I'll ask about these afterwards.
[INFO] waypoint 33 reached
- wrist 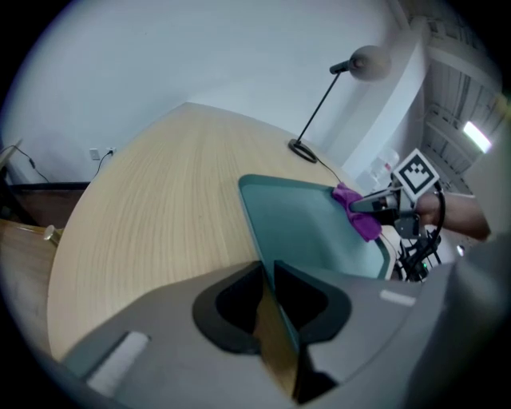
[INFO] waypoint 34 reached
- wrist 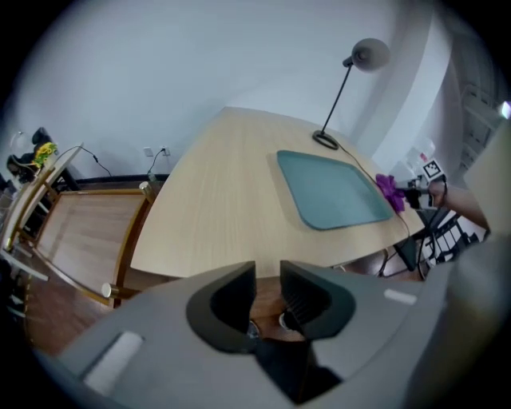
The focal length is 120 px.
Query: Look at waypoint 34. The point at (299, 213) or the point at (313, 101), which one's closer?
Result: The closer one is the point at (299, 213).
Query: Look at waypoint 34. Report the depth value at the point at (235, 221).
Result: Its depth is about 15.4cm.
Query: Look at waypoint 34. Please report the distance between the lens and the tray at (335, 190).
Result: The depth is 25.1cm.
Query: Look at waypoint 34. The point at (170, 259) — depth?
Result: I'd estimate 10.6cm.
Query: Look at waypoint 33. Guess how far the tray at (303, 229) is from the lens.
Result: About 16.7cm.
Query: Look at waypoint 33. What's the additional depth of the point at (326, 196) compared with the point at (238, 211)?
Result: Around 12.3cm, I think.
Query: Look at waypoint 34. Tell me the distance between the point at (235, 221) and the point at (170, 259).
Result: 9.0cm or so.
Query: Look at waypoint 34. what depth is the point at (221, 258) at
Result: Around 12.3cm.
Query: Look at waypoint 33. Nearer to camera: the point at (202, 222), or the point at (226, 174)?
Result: That's the point at (202, 222).
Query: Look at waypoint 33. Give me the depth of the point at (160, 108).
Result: It's 44.1cm away.
